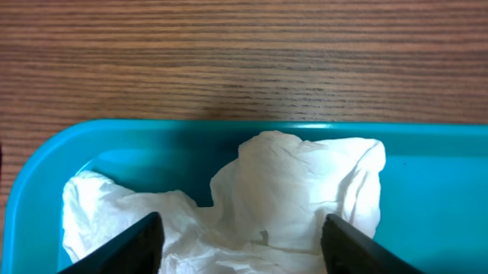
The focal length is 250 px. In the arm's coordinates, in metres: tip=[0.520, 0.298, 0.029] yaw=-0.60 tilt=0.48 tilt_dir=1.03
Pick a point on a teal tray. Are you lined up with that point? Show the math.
Teal tray: pixel (427, 189)
Where the gripper would land: (241, 223)
Offset right in the image: about 0.091 m
Offset up in the image: about 0.010 m
Image right, in the arm's axes = (cos(yaw), sin(yaw)) = (cos(-0.60), sin(-0.60)) = (0.825, -0.565)
Image up, in the arm's axes = (-sin(yaw), cos(yaw)) = (0.565, 0.825)
Move = offset right * image right + offset up * image up = 0.091 * (0.825, -0.565) + 0.010 * (0.565, 0.825) = (0.081, -0.043) m
Target = tip + move = (0.520, 0.298) + (0.081, -0.043) = (0.601, 0.255) m
Length of the move = sqrt(0.081^2 + (-0.043)^2) = 0.092 m
Lined up (within 0.02 m)? 0.092 >= 0.02, so no
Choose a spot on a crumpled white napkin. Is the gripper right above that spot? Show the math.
Crumpled white napkin: pixel (290, 198)
Where the gripper would land: (241, 223)
Offset right in the image: about 0.019 m
Offset up in the image: about 0.012 m
Image right, in the arm's axes = (cos(yaw), sin(yaw)) = (cos(-0.60), sin(-0.60)) = (0.825, -0.565)
Image up, in the arm's axes = (-sin(yaw), cos(yaw)) = (0.565, 0.825)
Move = offset right * image right + offset up * image up = 0.019 * (0.825, -0.565) + 0.012 * (0.565, 0.825) = (0.022, -0.001) m
Target = tip + move = (0.520, 0.298) + (0.022, -0.001) = (0.542, 0.297) m
Length of the move = sqrt(0.022^2 + (-0.001)^2) = 0.022 m
Lined up (within 0.02 m)? 0.022 >= 0.02, so no
